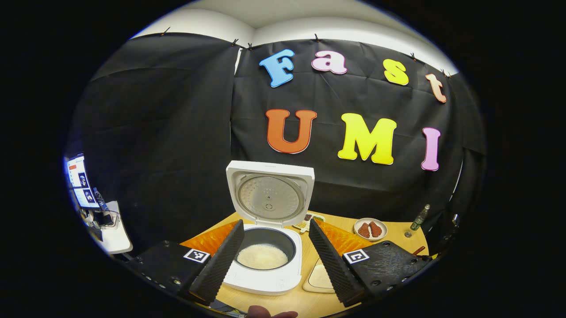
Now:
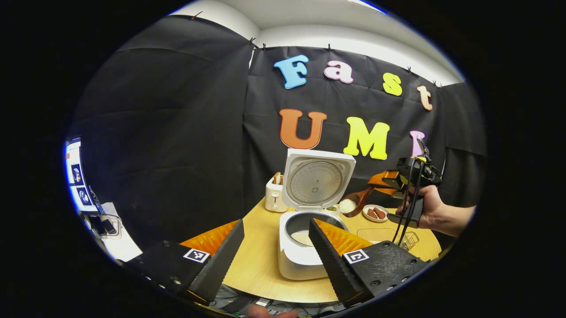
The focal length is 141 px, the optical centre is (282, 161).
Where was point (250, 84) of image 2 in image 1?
[237, 86]
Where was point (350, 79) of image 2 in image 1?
[343, 69]
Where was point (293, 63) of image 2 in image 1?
[278, 59]
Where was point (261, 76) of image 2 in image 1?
[248, 76]
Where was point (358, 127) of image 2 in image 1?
[356, 125]
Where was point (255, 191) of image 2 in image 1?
hidden
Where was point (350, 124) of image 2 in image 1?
[346, 122]
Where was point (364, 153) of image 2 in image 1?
[364, 157]
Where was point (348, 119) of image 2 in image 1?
[343, 116]
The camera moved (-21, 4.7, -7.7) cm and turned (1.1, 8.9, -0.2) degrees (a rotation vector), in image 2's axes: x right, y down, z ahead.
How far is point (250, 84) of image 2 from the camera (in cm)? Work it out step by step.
Match in image 1: (237, 86)
Lens distortion: too large to triangulate
Depth: about 85.8 cm
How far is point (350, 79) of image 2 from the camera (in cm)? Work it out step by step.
Match in image 1: (343, 69)
Lens distortion: too large to triangulate
Depth: about 75.1 cm
